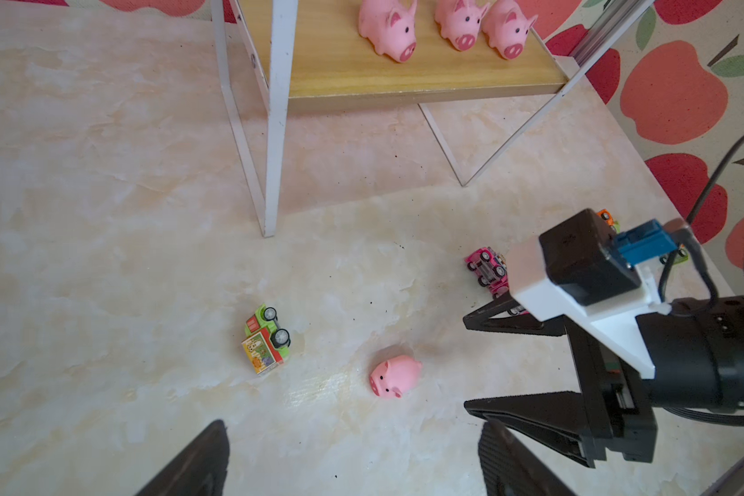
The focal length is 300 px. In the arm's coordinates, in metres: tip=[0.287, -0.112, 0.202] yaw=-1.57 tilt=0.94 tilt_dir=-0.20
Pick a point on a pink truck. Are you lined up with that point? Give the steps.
Pink truck: at (486, 268)
Going straight down, the gripper lands at: (297, 422)
Error right in the picture ≈ 0.209 m
Error up in the picture ≈ 0.154 m
Picture right, in the arm's axes = (cos(yaw), sin(yaw)) = (cos(-1.57), sin(-1.57)) = (0.001, -1.000)
Picture up, in the arm's axes = (-sin(yaw), cos(yaw)) = (1.000, 0.001)
Move = error right · picture right + error up · picture up = 0.209 · (0.001, -1.000) + 0.154 · (1.000, 0.001) = (0.154, -0.209) m
Goal = tip + move = (0.287, -0.112) + (0.154, -0.209) = (0.441, -0.321) m
Distance to move = √(0.154² + (-0.209)²) = 0.260 m
Lined up (within 0.02 m)? 0.260 ≥ 0.02, so no
